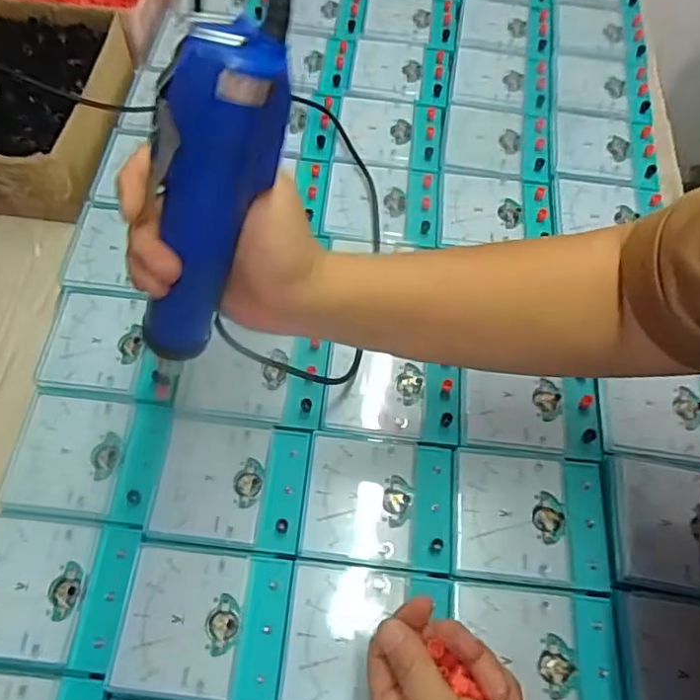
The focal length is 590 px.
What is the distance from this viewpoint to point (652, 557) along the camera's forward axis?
1.410 ft

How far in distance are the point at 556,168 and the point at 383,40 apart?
0.265 meters

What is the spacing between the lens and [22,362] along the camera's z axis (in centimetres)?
53.0

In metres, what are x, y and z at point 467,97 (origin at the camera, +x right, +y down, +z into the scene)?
(0.132, -0.283, 0.695)

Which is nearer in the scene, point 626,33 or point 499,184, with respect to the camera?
point 499,184

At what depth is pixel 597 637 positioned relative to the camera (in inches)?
15.90

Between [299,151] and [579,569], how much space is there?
0.476 m

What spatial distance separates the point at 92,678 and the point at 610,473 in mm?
409

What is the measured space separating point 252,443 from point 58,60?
48.1 cm

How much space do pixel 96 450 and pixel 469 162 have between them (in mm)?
464

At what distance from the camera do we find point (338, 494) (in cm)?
44.8

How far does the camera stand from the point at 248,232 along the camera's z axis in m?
0.298

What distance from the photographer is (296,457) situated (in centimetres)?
46.4

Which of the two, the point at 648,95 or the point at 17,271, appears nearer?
the point at 17,271

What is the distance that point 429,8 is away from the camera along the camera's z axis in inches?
30.42

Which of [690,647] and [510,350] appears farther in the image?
[690,647]

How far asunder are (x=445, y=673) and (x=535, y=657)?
4.87 inches

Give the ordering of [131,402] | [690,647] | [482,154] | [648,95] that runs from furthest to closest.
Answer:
[648,95] → [482,154] → [131,402] → [690,647]

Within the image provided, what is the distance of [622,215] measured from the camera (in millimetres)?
612

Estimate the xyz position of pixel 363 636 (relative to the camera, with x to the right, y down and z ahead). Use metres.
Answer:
(0.009, 0.199, 0.398)

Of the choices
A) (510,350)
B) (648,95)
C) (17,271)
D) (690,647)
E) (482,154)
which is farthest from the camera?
(648,95)

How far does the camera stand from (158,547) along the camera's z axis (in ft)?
1.379

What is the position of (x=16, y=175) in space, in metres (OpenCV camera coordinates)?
(-0.311, -0.161, 0.547)
